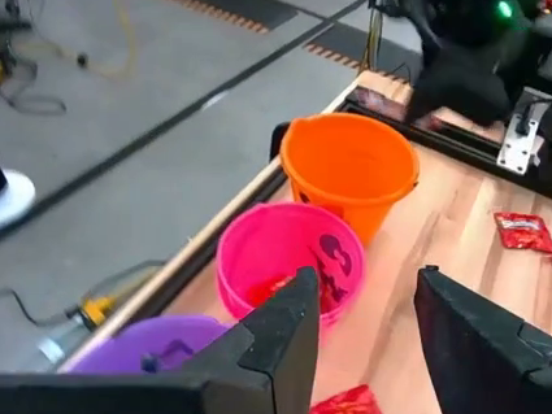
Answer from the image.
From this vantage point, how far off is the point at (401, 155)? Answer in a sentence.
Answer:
In this image, the depth of the point at (401, 155) is roughly 20.6 inches.
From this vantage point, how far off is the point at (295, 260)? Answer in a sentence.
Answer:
In this image, the depth of the point at (295, 260) is roughly 19.9 inches.
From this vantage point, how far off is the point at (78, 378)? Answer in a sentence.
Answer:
In this image, the depth of the point at (78, 378) is roughly 1.5 inches.
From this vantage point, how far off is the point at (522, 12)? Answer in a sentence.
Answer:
In this image, the depth of the point at (522, 12) is roughly 11.9 inches.
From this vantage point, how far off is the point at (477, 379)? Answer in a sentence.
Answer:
In this image, the depth of the point at (477, 379) is roughly 2.6 inches.
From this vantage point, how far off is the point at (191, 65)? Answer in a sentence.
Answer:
In this image, the depth of the point at (191, 65) is roughly 98.1 inches.
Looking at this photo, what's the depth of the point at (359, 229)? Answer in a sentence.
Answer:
The image puts the point at (359, 229) at a depth of 19.5 inches.
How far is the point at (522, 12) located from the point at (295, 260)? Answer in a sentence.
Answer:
The distance of the point at (522, 12) from the point at (295, 260) is about 13.3 inches.
